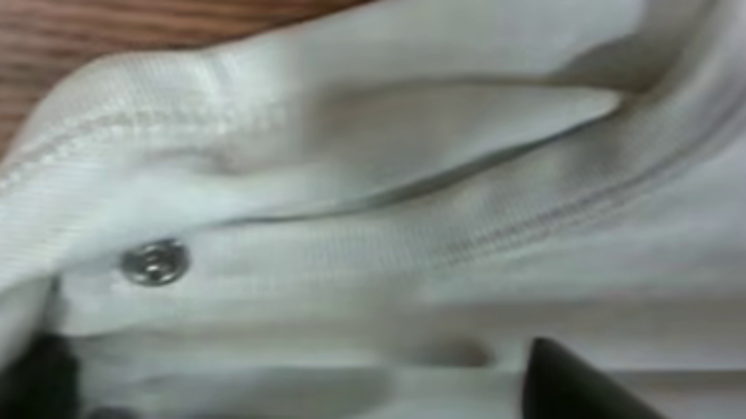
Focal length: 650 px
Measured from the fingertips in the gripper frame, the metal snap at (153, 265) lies 2.2 cm to the left, 1.4 cm up and 0.7 cm forward.
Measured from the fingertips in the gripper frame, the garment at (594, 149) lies 4.8 cm to the right, 2.4 cm up and 2.6 cm forward.
